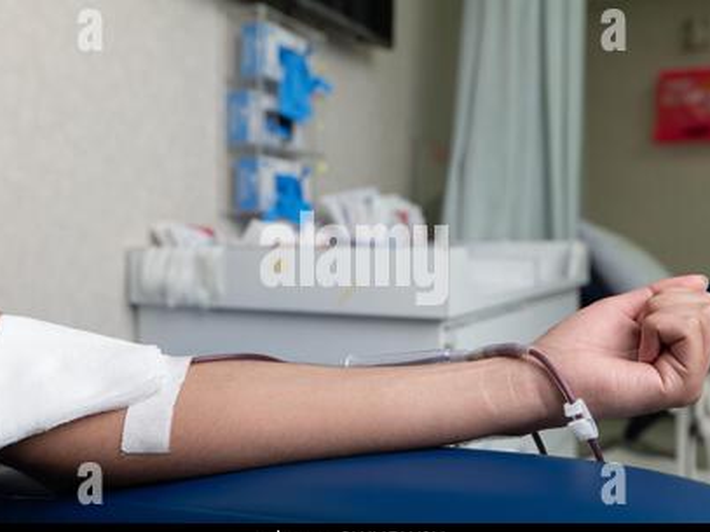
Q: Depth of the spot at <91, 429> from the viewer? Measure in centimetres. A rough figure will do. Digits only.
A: 143
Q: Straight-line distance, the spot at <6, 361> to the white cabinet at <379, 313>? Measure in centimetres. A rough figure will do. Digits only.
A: 118
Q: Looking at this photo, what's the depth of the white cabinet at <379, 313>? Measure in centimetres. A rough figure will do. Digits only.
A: 250
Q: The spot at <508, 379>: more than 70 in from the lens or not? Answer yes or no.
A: no
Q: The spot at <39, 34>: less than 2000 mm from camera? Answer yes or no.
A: no
